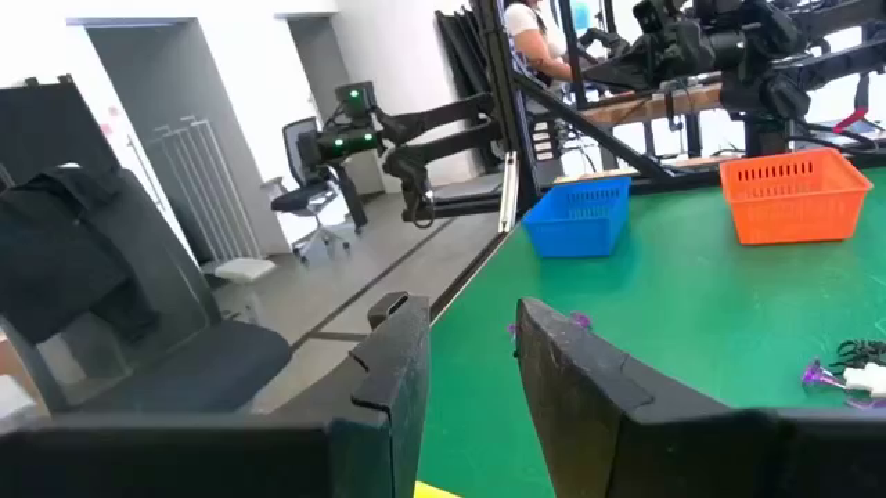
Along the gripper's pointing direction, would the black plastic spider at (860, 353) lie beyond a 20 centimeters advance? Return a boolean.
False
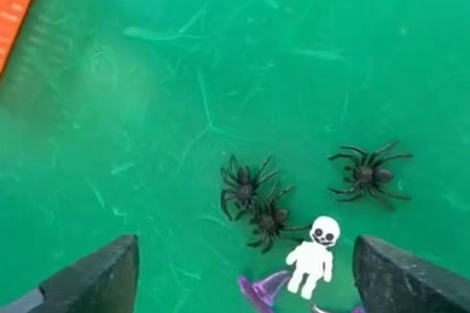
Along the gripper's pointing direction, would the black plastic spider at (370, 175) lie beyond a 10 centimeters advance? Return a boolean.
False
